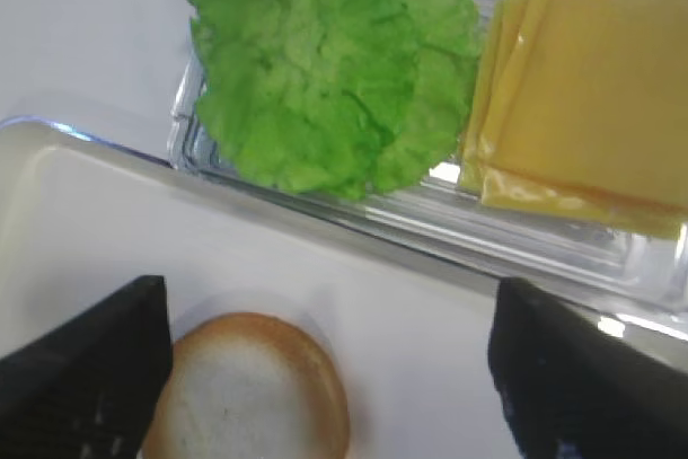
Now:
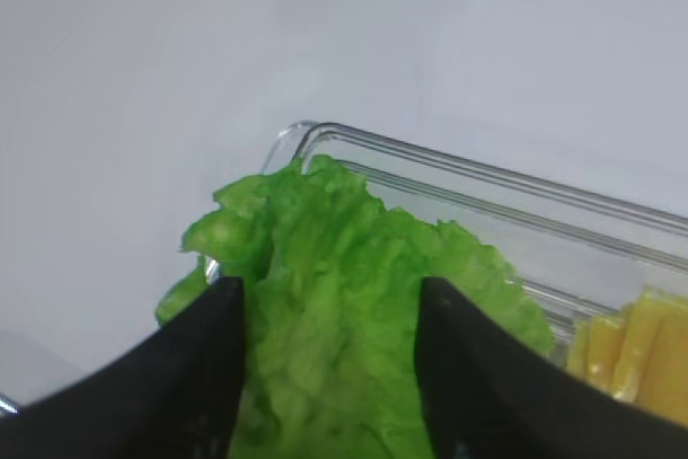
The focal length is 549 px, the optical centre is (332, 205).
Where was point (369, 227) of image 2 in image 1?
out of view
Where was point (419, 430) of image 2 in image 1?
[383, 88]
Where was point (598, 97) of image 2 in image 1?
out of view
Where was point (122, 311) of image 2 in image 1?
[136, 61]
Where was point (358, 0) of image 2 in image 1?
out of view
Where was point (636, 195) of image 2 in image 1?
out of view
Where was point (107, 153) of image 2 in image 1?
out of view
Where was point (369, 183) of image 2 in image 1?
out of view
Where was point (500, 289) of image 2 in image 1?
out of view
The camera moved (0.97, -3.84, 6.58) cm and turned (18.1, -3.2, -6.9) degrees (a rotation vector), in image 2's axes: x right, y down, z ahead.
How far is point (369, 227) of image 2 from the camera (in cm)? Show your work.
Same point in image 1: out of view, so can't triangulate
Estimated depth ≈ 18.7 cm
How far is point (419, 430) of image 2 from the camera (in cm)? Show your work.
Same point in image 1: (383, 88)
Lens distortion: small
Corrected for the turn = (383, 88) rotated by (-18.1, 3.2, 6.9) degrees = (416, 272)
Parallax in y = 272 - 430 = -158 px
Pixels from centre = 272 - 205 = 67 px
Depth = (focal length * move down - pixels from centre * move ahead) / parallax = (549 * (-3.84) - 67 * 6.58) / (-158) = (-2108.16 - 440.86) / (-158) = -2549.02 / (-158) = 16.1 cm
